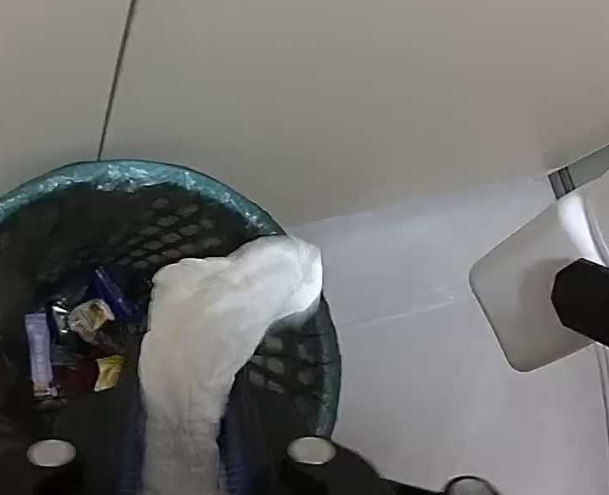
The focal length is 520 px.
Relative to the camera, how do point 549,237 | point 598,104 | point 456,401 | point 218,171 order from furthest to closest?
point 456,401 > point 598,104 > point 218,171 > point 549,237

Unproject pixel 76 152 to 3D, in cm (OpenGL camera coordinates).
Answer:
(-14.5, 6.2, -31.0)

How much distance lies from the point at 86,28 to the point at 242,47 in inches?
3.40

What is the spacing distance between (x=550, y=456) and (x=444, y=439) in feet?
1.244

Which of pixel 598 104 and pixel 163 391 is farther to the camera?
pixel 598 104

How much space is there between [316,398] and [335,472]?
0.291 m

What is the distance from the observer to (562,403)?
117.8cm

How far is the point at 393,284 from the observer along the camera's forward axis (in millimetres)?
1023

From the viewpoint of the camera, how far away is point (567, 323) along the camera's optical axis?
12.5cm

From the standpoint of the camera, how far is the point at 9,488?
0.196ft

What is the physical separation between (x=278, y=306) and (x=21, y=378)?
1.431 ft

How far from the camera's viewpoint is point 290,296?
0.385 ft

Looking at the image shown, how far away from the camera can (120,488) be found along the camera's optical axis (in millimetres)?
70

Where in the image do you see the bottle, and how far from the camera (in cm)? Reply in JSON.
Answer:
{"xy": [540, 276], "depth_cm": 13.5}

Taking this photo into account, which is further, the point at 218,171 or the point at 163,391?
the point at 218,171

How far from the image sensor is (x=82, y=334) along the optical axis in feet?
1.595

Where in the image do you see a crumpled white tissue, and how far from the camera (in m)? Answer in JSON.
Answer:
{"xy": [216, 337], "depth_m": 0.101}

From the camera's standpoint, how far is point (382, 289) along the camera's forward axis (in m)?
1.010

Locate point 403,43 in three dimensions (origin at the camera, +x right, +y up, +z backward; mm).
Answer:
(67, 124, -306)
